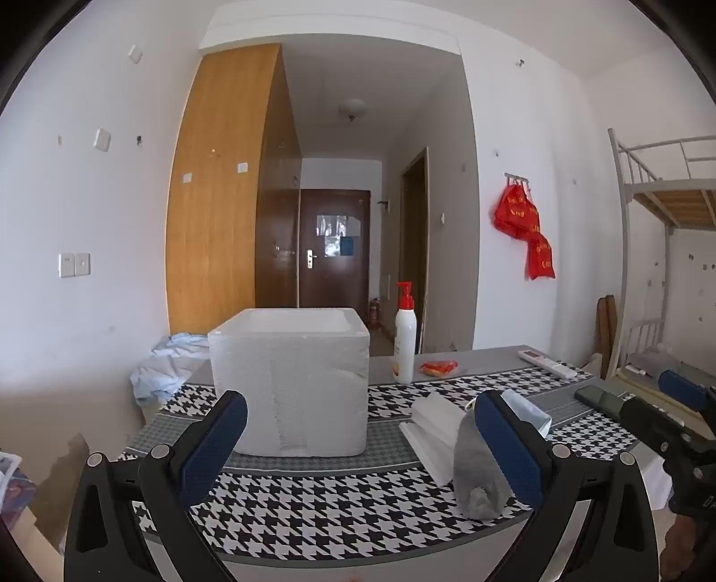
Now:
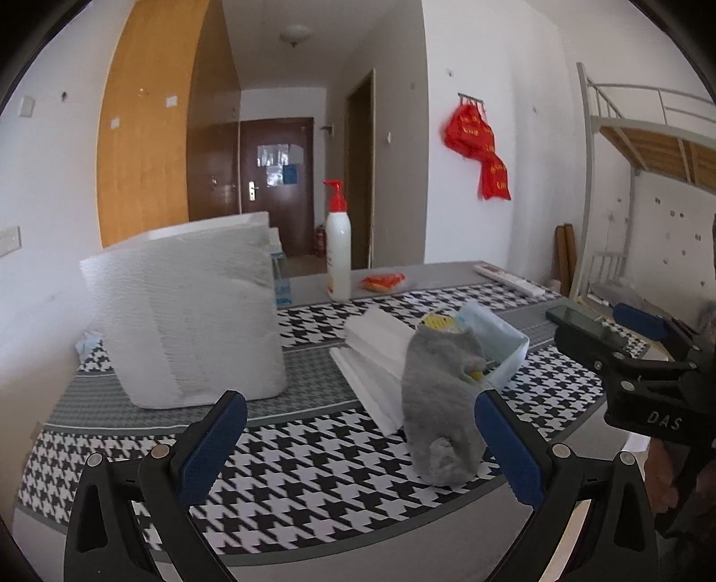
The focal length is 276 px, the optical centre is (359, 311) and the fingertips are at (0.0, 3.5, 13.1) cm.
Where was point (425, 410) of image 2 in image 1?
[469, 469]
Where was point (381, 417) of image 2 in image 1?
[436, 473]
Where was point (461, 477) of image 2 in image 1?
[490, 514]
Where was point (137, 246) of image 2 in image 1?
[263, 336]
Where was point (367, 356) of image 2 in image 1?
[428, 430]
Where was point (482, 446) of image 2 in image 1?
[507, 494]
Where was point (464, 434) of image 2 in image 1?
[495, 485]
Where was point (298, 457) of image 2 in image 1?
[374, 498]
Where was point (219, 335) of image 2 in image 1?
[322, 410]
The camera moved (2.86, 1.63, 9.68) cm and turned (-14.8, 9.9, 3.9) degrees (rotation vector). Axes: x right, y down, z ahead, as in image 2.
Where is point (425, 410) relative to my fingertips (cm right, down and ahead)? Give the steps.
In image 1: (469, 469)
Lens distortion: too large to triangulate
Estimated depth: about 19.3 cm
Right of the camera: about 4.9 cm
Down from the camera: about 7.5 cm
Offset = (right, down, depth) - fingertips = (4.9, 7.5, 19.3) - (0.0, 3.5, 13.1) = (4.9, 4.0, 6.2) cm
Would the fingertips close on that exact spot? no
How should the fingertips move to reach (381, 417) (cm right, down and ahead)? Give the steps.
In image 1: (436, 473)
Lens distortion: too large to triangulate
Estimated depth: about 22.2 cm
Right of the camera: about 1.8 cm
Down from the camera: about 9.0 cm
Offset = (right, down, depth) - fingertips = (1.8, 9.0, 22.2) - (0.0, 3.5, 13.1) = (1.8, 5.5, 9.1) cm
Would the fingertips close on that exact spot? no
